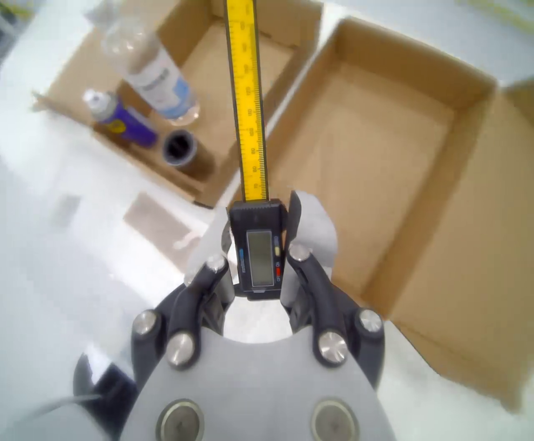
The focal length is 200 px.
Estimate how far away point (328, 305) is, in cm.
6.9
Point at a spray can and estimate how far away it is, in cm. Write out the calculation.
Location: (123, 121)
Edge pixels: (109, 131), (127, 108)
Span in the image = √((127 − 109)² + (131 − 108)²) = 29 px
Actual span ≈ 4.2 cm
Depth = focal length × actual span / span in the image = 200 × 4.2 / 29 = 29.0 cm
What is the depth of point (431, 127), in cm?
27.4
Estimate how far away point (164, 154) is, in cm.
25.8
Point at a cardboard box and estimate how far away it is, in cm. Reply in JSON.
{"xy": [410, 146], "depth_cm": 27.7}
